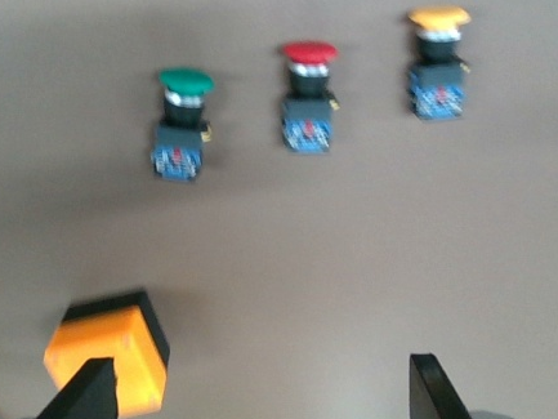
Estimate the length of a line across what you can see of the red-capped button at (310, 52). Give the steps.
True span ≈ 3.7 cm
Endpoints: (284, 52), (336, 52)
Apparent span = 336 - 284 = 52 px
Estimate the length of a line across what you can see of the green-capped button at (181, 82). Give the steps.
True span ≈ 3.6 cm
Endpoints: (161, 82), (213, 82)
Apparent span = 213 - 161 = 52 px
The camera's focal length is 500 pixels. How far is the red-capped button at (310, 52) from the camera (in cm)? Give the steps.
Distance from the camera = focal length * true span / apparent span = 500 * 3.7 / 52 = 35.6 cm
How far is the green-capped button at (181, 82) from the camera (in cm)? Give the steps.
Distance from the camera = focal length * true span / apparent span = 500 * 3.6 / 52 = 34.6 cm
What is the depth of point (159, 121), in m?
0.383
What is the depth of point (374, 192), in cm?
42.4
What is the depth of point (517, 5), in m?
0.372
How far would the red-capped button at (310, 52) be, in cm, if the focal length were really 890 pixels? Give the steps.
Distance from the camera = focal length * true span / apparent span = 890 * 3.7 / 52 = 63.3 cm
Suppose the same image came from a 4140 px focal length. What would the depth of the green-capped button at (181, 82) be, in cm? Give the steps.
Distance from the camera = focal length * true span / apparent span = 4140 * 3.6 / 52 = 286.6 cm
